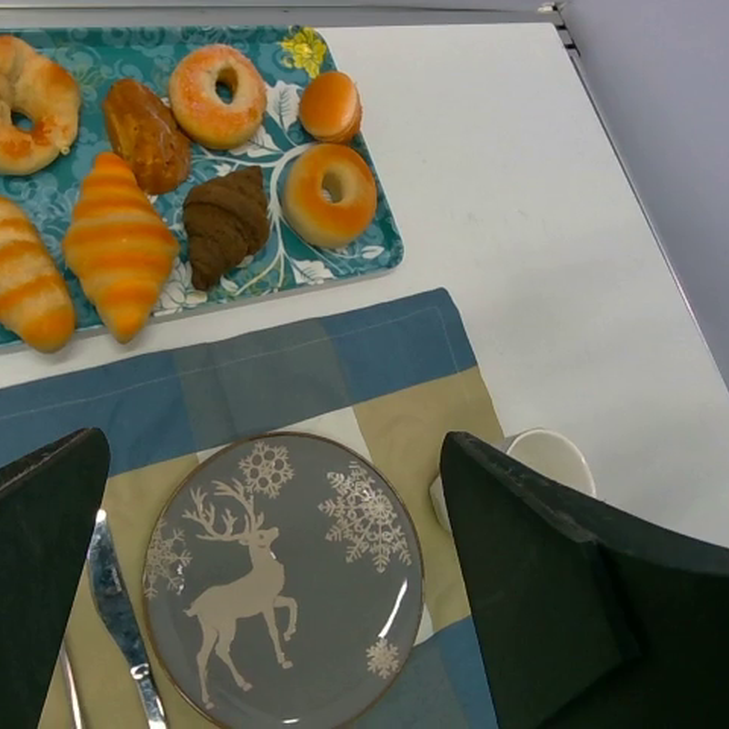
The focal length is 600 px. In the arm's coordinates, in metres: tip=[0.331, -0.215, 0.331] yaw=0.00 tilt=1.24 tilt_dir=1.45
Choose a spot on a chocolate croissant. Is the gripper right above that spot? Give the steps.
Chocolate croissant: at (228, 224)
Spot straight below the gripper: (143, 530)
Error right in the image ≈ 0.039 m
Error up in the image ≈ 0.228 m
Image right, in the arm's axes = (cos(yaw), sin(yaw)) = (cos(0.00), sin(0.00)) = (1.000, 0.000)
Image up, in the arm's axes = (-sin(yaw), cos(yaw)) = (0.000, 1.000)
Move = error right × image right + error up × image up = 0.039 × (1.000, 0.000) + 0.228 × (0.000, 1.000) = (0.039, 0.228) m
Goal = tip + move = (0.331, -0.215) + (0.039, 0.228) = (0.370, 0.013) m
Length of the move = √(0.039² + 0.228²) = 0.231 m
Lined up (within 0.02 m)? 0.231 ≥ 0.02, so no
